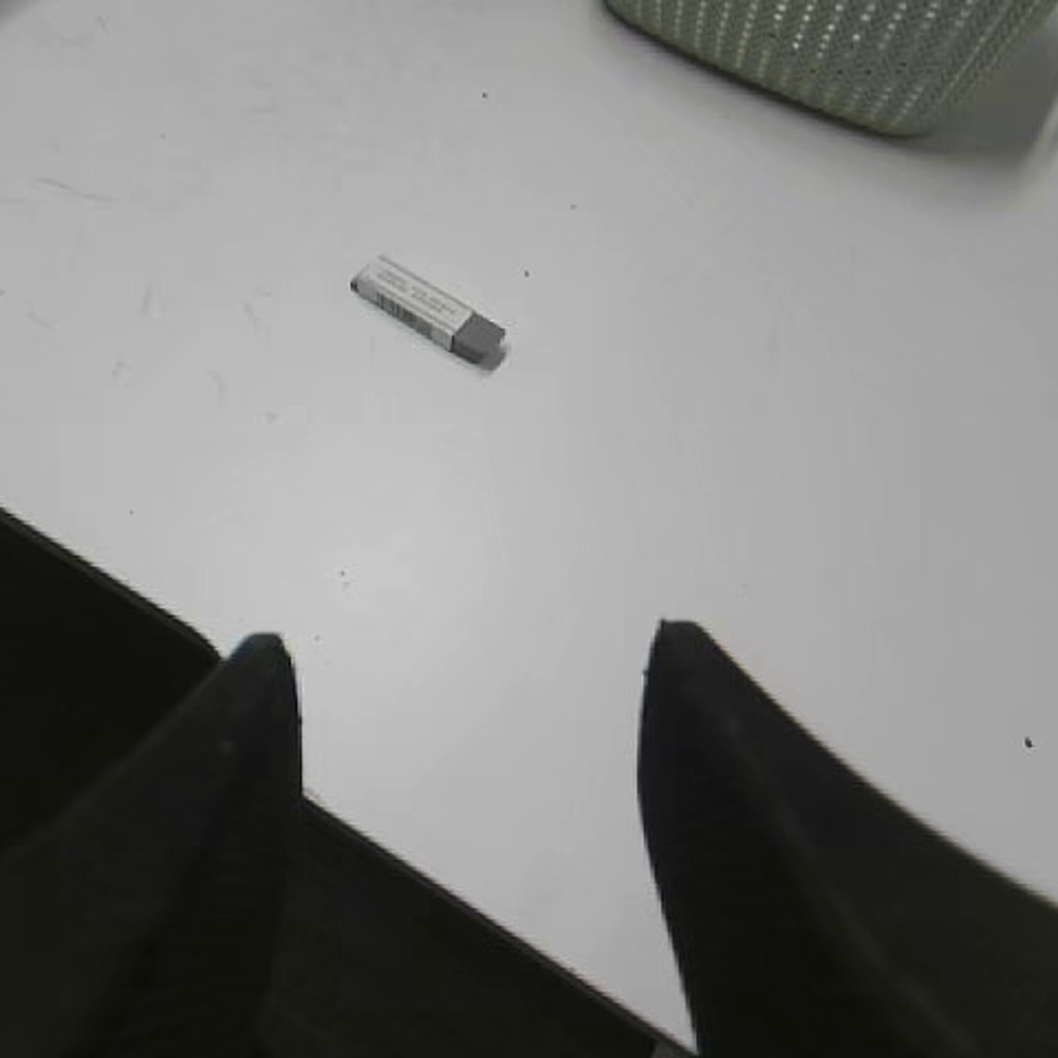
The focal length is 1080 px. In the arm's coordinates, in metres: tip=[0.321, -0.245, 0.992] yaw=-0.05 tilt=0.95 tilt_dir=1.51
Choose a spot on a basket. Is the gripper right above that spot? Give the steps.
Basket: pixel (882, 65)
Spot straight below the gripper: (453, 955)
Offset right in the image ≈ 0.172 m
Offset up in the image ≈ 0.323 m
Image right, in the arm's axes = (cos(yaw), sin(yaw)) = (cos(-0.05), sin(-0.05)) = (0.999, -0.050)
Image up, in the arm's axes = (-sin(yaw), cos(yaw)) = (0.050, 0.999)
Move = offset right * image right + offset up * image up = 0.172 * (0.999, -0.050) + 0.323 * (0.050, 0.999) = (0.188, 0.314) m
Target = tip + move = (0.321, -0.245) + (0.188, 0.314) = (0.509, 0.069) m
Length of the move = sqrt(0.188^2 + 0.314^2) = 0.366 m
Lined up (within 0.02 m)? 0.366 >= 0.02, so no
